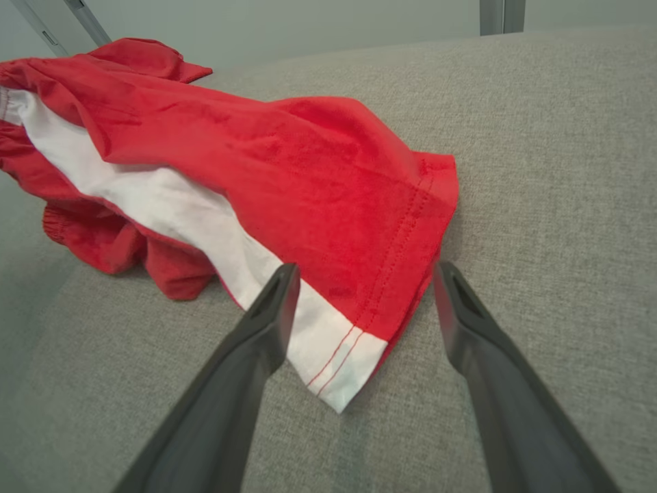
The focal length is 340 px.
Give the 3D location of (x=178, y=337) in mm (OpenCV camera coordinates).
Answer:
(-79, 48, 184)

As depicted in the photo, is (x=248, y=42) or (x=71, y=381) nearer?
(x=71, y=381)

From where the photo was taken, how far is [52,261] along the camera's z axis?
0.27 m

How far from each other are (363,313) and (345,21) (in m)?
0.62

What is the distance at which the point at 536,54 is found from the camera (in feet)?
0.76

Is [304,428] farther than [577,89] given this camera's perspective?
No

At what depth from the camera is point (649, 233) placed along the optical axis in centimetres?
12.6

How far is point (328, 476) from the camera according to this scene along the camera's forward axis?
4.81 inches

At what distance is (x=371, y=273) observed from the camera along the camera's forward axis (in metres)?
0.14

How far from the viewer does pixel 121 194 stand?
178 mm

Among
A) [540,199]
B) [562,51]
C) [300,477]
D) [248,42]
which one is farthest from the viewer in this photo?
[248,42]

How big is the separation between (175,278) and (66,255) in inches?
5.53

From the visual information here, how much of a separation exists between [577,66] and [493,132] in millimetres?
89

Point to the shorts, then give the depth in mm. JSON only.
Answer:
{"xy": [258, 150], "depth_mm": 164}

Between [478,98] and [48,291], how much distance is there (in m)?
0.32

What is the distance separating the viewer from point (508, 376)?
0.07 meters

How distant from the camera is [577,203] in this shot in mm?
144

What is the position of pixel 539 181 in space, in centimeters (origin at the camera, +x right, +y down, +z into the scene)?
(10.4, -3.2, 15.7)
